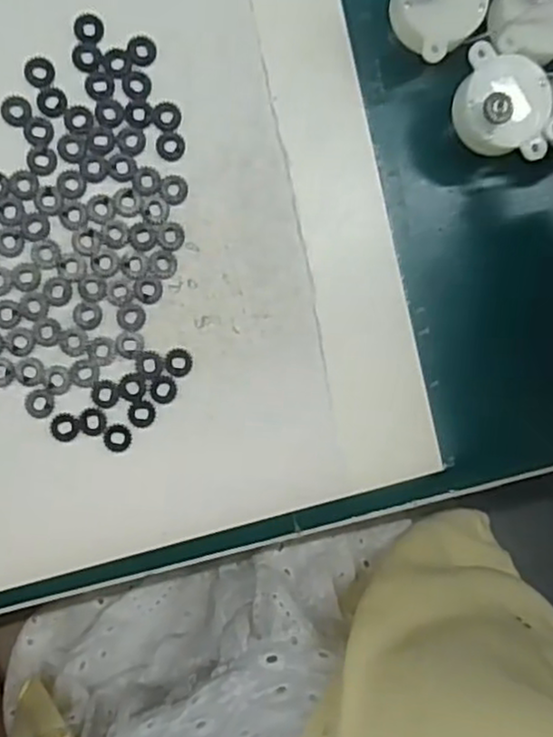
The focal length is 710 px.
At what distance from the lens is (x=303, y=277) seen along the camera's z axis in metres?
0.276

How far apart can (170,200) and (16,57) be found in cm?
7.3

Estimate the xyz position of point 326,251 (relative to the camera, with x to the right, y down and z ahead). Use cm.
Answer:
(1.7, -4.3, 27.9)

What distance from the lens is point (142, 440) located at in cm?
25.7

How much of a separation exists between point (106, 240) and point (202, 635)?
203 mm

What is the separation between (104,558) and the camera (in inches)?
9.92

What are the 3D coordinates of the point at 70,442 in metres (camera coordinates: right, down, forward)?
(-0.076, 0.028, 0.249)

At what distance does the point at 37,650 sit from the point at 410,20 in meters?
0.340

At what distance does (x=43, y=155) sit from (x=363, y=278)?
0.127 m

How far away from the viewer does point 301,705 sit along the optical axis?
0.796ft

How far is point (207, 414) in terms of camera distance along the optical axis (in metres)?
0.264

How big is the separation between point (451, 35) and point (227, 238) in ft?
0.344

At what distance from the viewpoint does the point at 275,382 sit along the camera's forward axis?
0.272 m

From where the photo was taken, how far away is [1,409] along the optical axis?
9.62 inches

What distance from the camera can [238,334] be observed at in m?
0.268

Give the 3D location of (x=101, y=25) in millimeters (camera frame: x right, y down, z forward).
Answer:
(-65, -122, 260)

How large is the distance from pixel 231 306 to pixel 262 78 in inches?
3.40

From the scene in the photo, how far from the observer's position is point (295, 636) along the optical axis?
27.7cm
